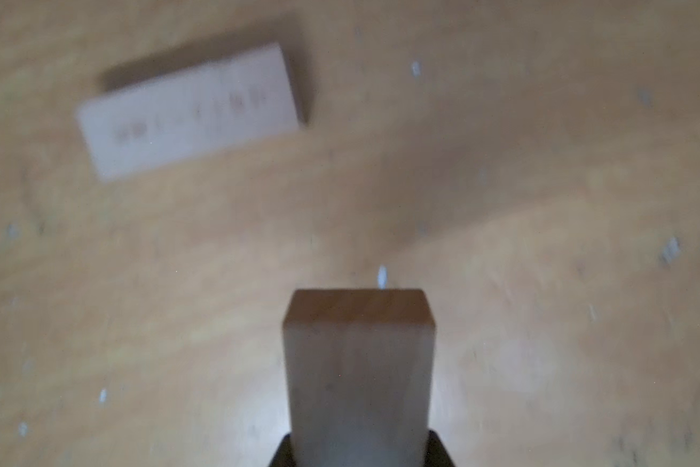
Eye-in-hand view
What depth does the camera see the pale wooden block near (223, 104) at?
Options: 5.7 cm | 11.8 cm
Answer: 11.8 cm
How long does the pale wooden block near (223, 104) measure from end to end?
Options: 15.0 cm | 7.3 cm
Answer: 7.3 cm
